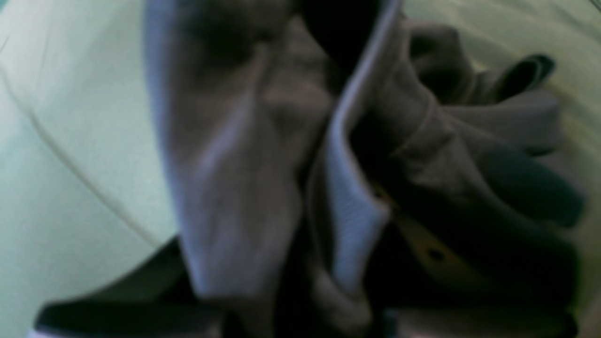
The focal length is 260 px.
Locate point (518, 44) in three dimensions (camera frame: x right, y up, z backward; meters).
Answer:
(0.133, 0.079, -0.157)

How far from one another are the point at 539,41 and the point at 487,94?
0.201ft

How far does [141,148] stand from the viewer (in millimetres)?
191

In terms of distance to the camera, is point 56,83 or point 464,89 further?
point 56,83

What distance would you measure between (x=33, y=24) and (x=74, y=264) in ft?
0.700

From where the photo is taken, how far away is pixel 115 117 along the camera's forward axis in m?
0.197

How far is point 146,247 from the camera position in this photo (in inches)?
7.19

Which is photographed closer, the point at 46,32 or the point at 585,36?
the point at 585,36

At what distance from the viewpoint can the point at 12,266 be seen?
0.638 ft

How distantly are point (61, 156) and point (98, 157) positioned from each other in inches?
1.36

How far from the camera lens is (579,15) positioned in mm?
164

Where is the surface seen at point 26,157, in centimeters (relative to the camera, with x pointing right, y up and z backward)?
(-22.8, 1.2, -20.4)

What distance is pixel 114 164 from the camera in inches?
7.59

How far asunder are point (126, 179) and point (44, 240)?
8.3 centimetres

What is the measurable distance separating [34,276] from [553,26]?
41.2 cm

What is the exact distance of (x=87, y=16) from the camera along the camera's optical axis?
0.213m

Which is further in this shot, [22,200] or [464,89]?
[22,200]

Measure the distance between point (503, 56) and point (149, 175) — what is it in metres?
0.249

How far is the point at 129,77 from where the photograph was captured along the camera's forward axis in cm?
20.0

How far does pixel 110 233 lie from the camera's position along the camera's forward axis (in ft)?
0.612

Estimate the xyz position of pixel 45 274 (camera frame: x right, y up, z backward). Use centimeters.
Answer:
(-19.8, -7.8, -19.0)
